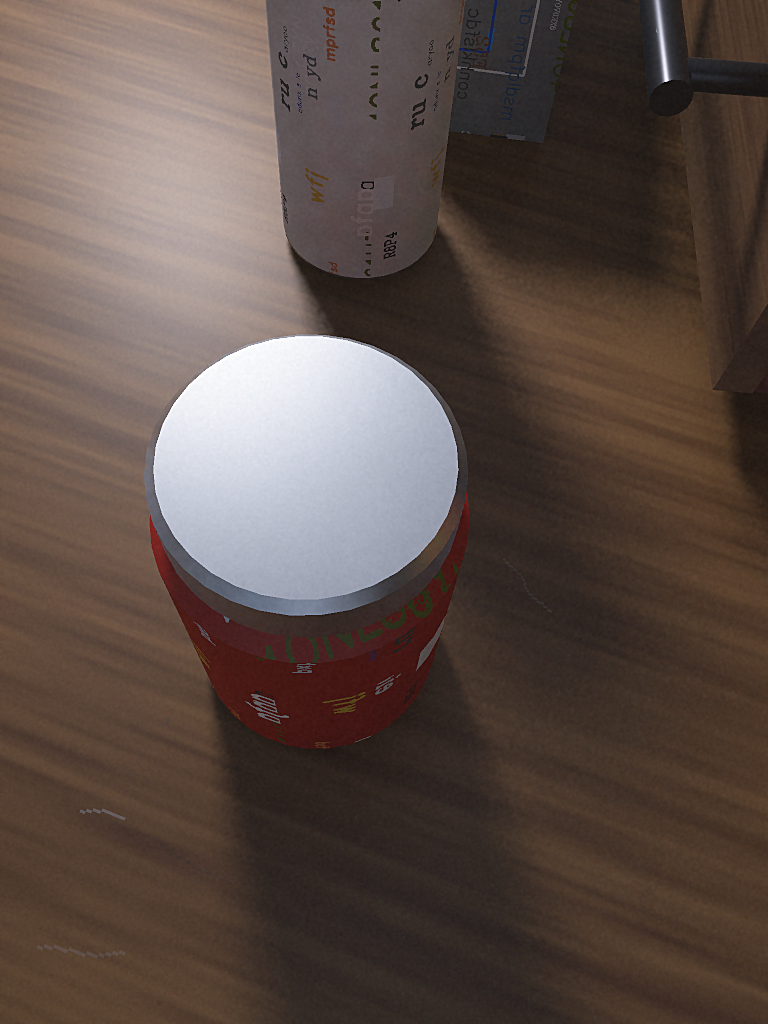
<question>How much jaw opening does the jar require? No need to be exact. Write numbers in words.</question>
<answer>Six centimetres</answer>
